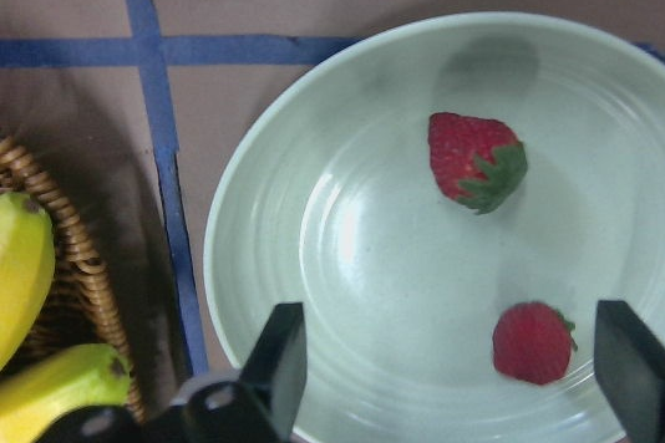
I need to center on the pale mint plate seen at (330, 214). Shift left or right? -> Left
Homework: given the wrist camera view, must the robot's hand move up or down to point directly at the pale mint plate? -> Up
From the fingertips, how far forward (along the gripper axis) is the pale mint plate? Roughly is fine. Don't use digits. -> Sixty-three millimetres
